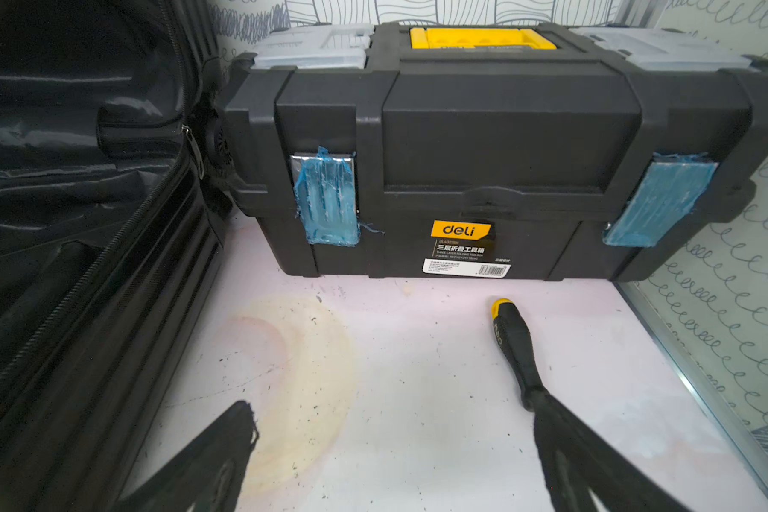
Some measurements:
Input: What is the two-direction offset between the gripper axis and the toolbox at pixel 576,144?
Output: Right 4.8in and up 2.5in
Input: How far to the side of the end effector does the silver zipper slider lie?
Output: Left 7.0in
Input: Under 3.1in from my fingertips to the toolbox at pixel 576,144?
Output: Nope
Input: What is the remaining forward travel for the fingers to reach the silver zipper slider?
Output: 8.0in
